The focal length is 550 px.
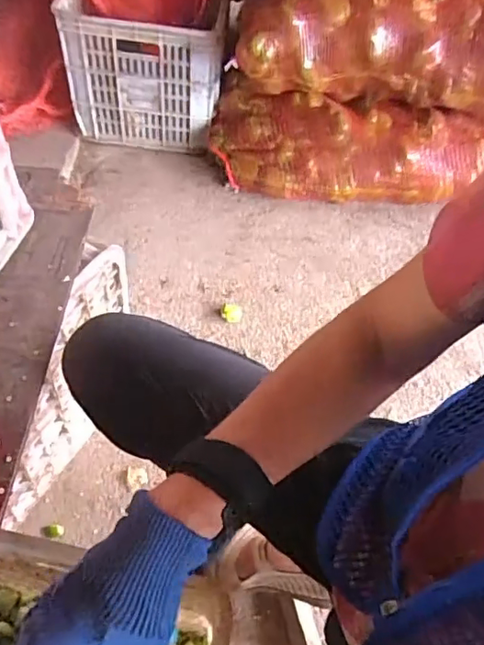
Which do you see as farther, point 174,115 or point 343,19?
point 174,115

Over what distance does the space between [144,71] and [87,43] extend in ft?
0.398

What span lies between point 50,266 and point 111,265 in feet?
0.271

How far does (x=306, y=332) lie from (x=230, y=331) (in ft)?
0.483

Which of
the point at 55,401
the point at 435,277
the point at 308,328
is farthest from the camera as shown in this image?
the point at 308,328

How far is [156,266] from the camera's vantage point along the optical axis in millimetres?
1128

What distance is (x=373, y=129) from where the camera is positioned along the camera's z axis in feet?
3.937

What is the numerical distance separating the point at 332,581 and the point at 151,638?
0.591ft

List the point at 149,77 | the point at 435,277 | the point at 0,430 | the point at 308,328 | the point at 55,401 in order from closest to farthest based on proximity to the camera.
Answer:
the point at 435,277
the point at 0,430
the point at 55,401
the point at 308,328
the point at 149,77

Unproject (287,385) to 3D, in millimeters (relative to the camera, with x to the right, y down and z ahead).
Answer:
(32, 44, 374)

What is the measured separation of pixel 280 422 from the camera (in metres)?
0.367

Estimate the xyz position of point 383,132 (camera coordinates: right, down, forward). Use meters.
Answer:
(0.303, -0.400, 1.196)

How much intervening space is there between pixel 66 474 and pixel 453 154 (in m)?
0.991

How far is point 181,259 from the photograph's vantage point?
1136 mm

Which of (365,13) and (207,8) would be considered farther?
(207,8)

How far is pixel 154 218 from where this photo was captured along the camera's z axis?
3.926 feet

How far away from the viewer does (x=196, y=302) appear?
107.3 cm

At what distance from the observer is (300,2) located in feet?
3.530

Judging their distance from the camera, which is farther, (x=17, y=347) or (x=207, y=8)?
(x=207, y=8)

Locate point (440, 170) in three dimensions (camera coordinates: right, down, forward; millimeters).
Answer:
(425, -321, 1189)

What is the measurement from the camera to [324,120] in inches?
47.23

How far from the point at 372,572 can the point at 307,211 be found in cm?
93.7

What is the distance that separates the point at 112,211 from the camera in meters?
1.199
